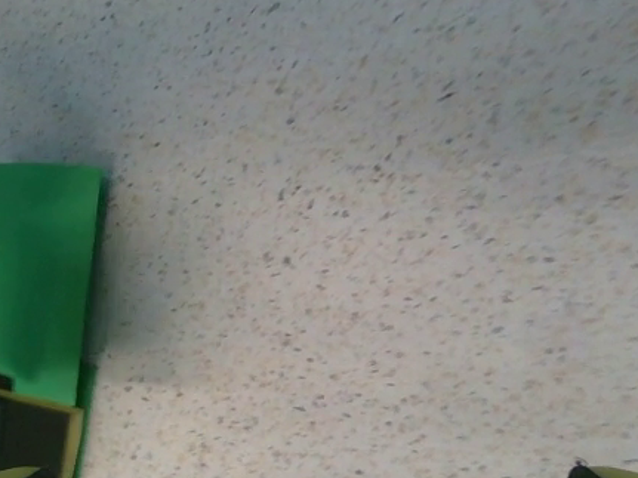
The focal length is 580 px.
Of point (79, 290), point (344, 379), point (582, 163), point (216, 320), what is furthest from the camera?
point (79, 290)

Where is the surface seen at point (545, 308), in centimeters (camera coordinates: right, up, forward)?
(9.0, -2.8, 23.0)

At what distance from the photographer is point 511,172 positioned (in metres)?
0.243

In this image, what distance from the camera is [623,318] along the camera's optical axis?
219 millimetres

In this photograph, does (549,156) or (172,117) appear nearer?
(549,156)

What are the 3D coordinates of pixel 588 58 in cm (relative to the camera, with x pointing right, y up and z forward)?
(10.8, 7.2, 24.0)

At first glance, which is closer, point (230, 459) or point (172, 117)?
point (230, 459)

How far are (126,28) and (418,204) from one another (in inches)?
7.84

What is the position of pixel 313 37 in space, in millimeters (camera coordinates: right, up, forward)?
(-3, 97, 287)

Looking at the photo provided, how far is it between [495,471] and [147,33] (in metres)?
0.283

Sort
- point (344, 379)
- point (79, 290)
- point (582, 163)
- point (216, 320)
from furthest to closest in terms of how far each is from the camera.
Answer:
point (79, 290), point (216, 320), point (344, 379), point (582, 163)

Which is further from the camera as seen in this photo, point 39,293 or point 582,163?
point 39,293

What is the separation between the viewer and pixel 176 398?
0.930 feet

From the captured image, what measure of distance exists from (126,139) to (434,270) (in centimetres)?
18.3

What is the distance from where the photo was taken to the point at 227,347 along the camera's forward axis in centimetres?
27.8

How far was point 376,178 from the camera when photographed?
264 mm

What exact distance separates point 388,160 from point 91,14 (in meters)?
0.207

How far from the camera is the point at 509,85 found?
0.818ft

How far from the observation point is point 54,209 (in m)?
0.320

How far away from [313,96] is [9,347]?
0.720 feet

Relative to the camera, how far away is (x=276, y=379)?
266 millimetres

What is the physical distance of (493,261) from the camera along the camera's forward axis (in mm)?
240

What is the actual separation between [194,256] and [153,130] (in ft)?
0.247
